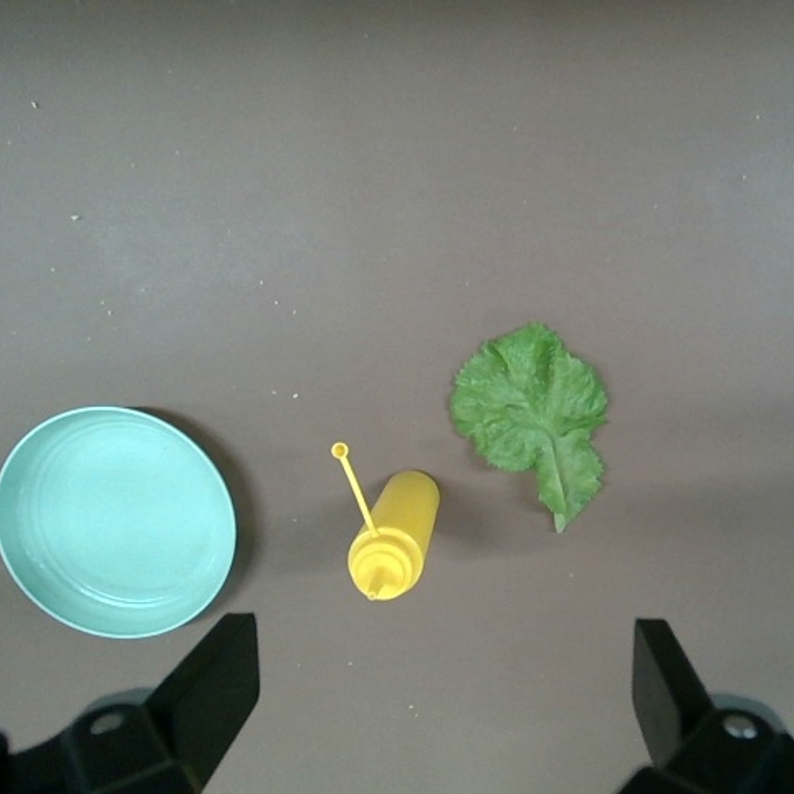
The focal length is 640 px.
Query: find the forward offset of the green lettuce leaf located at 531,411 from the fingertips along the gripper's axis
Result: Estimated 14.3in.
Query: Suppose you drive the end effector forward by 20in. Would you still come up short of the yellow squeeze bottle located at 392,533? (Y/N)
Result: N
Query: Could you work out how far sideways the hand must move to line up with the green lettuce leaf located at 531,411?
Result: Probably 1.8in right.
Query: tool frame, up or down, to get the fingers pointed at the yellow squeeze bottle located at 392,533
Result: The gripper should go down.
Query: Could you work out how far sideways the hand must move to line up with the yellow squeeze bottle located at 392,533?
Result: From here, 2.0in left.
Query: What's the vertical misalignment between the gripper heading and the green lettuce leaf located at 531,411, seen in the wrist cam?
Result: Offset is 0.3in up.
